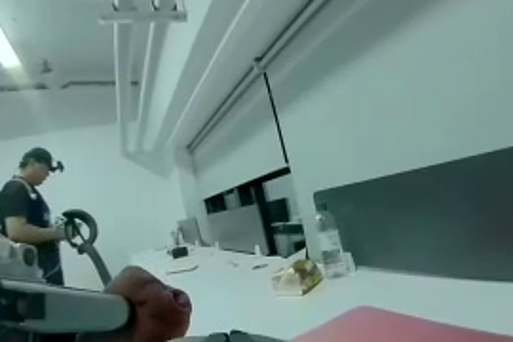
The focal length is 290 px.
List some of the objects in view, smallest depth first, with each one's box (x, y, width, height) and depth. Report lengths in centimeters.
- clear plastic bottle: [315, 205, 33, 72]; 77.9 cm
- gray desk divider panel: [207, 205, 61, 48]; 149.2 cm

